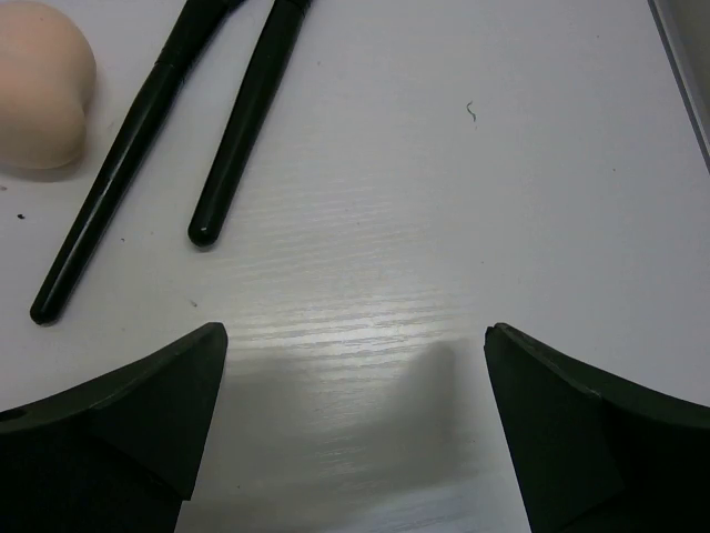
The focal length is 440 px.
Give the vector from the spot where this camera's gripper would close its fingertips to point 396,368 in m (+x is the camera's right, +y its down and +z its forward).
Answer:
(0.015, 0.014, 0.015)

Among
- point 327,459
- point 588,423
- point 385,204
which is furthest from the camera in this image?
point 385,204

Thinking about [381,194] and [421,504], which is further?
[381,194]

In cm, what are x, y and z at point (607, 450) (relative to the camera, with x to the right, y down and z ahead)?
(4.4, 3.2, 7.8)

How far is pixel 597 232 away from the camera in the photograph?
0.650 feet

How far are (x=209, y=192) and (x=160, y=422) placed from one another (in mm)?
85

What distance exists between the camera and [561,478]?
0.314 ft

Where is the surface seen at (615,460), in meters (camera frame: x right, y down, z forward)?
(0.044, 0.033, 0.076)

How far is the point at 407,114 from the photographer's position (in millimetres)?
192

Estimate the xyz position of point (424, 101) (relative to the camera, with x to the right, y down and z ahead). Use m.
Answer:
(0.028, -0.077, 0.196)

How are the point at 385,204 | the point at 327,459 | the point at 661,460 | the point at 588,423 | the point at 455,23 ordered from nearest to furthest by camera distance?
the point at 661,460 → the point at 588,423 → the point at 327,459 → the point at 385,204 → the point at 455,23

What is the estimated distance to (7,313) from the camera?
14.1 centimetres

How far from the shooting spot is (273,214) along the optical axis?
0.552ft

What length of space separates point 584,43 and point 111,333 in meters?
0.257

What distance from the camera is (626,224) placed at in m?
0.203

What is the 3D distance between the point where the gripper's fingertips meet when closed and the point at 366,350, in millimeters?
17

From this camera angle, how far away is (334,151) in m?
0.180

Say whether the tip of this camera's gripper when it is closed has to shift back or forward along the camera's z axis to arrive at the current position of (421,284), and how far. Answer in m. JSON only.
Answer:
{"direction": "forward", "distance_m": 0.025}

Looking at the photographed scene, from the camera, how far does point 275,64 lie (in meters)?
0.174

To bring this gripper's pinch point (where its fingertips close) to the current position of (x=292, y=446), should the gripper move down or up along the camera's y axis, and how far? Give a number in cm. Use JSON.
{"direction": "down", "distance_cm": 3.9}

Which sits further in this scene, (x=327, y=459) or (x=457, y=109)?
(x=457, y=109)

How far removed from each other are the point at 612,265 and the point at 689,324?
45 mm

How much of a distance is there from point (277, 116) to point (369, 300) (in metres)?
0.084

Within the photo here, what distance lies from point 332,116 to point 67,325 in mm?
126

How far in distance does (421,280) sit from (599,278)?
84 millimetres

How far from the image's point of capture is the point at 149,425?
0.316 feet

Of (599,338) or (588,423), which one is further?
(599,338)
